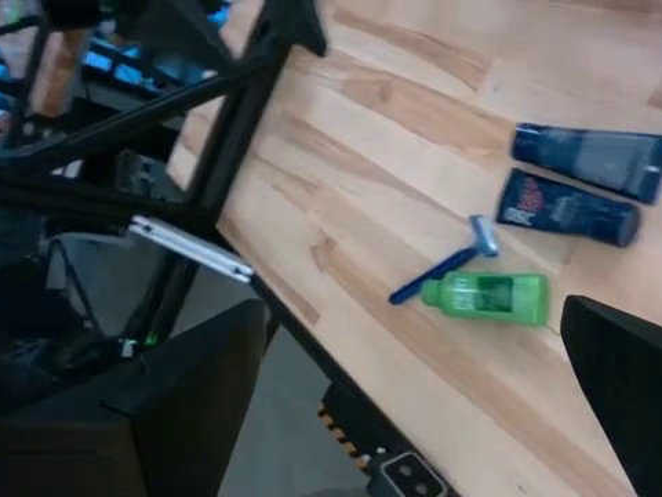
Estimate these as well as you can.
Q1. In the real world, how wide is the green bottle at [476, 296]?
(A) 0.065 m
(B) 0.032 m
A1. B

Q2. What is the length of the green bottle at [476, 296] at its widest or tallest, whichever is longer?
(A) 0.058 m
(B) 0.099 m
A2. B

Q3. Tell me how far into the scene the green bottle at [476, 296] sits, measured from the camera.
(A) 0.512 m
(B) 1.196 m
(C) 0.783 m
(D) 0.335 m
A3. D

